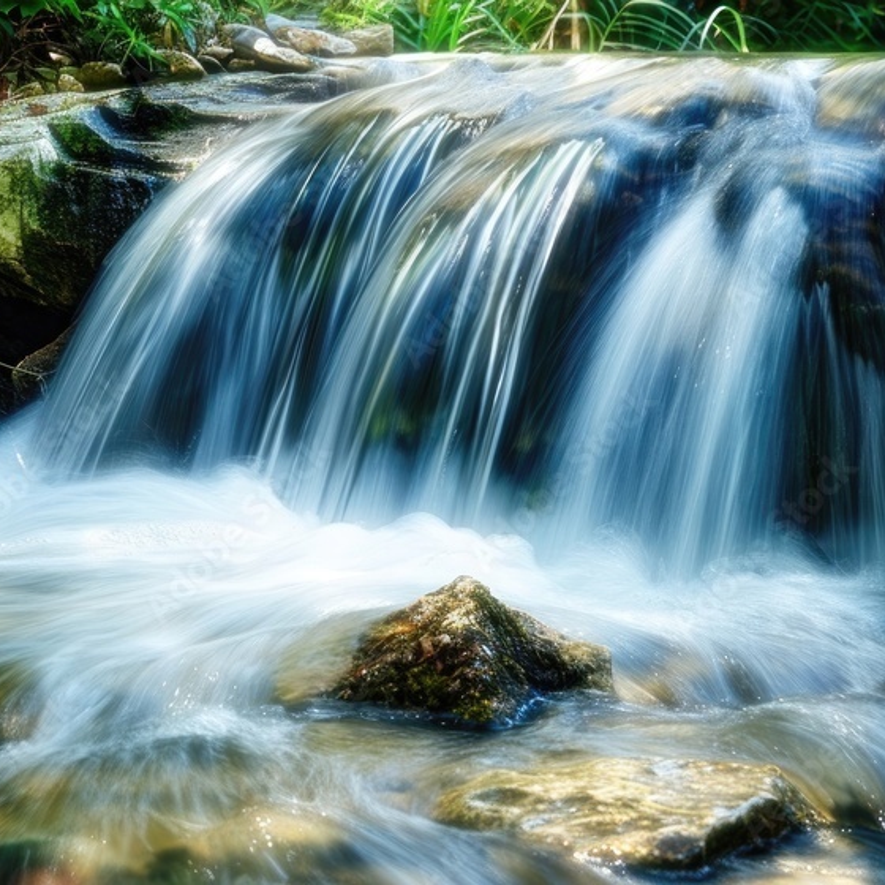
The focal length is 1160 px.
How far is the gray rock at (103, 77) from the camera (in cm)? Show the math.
Edges: (74, 77), (123, 71)
Actual size ≈ 24.0 cm
Size in pixels = √((123 - 74)² + (77 - 71)²) = 49 px
Depth = focal length × actual size / size in pixels = 1160 × 24.0 / 49 = 568.2 cm
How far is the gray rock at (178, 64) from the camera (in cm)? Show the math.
Edges: (156, 53), (206, 74)
Actual size ≈ 27.9 cm
Size in pixels = √((206 - 156)² + (74 - 53)²) = 54 px
Depth = focal length × actual size / size in pixels = 1160 × 27.9 / 54 = 599.3 cm
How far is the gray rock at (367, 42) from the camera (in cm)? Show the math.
Edges: (340, 36), (393, 28)
Actual size ≈ 31.8 cm
Size in pixels = √((393 - 340)² + (36 - 28)²) = 54 px
Depth = focal length × actual size / size in pixels = 1160 × 31.8 / 54 = 683.1 cm
